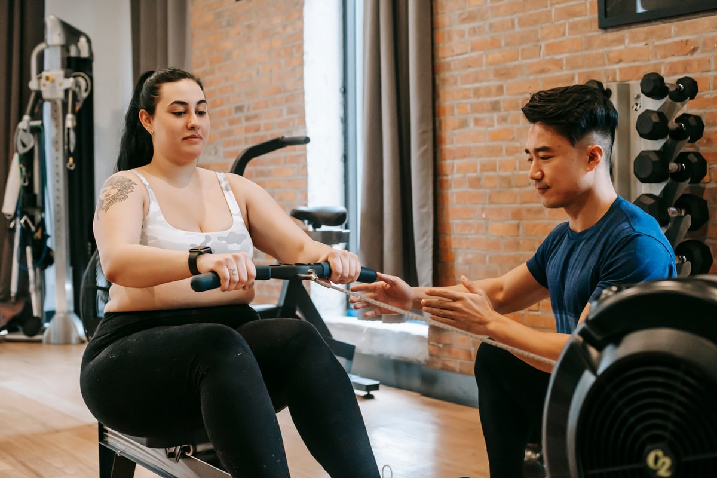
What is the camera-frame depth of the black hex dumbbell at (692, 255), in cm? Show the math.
Opposite edges: (676, 255), (712, 255)
True size across the line of sight ≈ 10.8 cm
Apparent size = 712 − 676 = 36 px
Focal length ≈ 760 px
Distance = focal length × true size ÷ apparent size = 760 × 10.8 ÷ 36 = 228.0 cm
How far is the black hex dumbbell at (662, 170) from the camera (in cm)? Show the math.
Opposite edges: (633, 166), (706, 166)
True size across the line of sight ≈ 21.6 cm
Apparent size = 706 − 633 = 73 px
Distance = focal length × true size ÷ apparent size = 760 × 21.6 ÷ 73 = 224.9 cm
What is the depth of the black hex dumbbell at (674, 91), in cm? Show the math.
Opposite edges: (639, 83), (698, 91)
True size across the line of sight ≈ 17.3 cm
Apparent size = √((698 − 639)² + (91 − 83)²) = 60 px
Distance = focal length × true size ÷ apparent size = 760 × 17.3 ÷ 60 = 219.1 cm
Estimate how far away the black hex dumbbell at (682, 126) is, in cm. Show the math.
Opposite edges: (636, 123), (704, 129)
True size across the line of sight ≈ 20.0 cm
Apparent size = √((704 − 636)² + (129 − 123)²) = 68 px
Distance = focal length × true size ÷ apparent size = 760 × 20.0 ÷ 68 = 223.5 cm
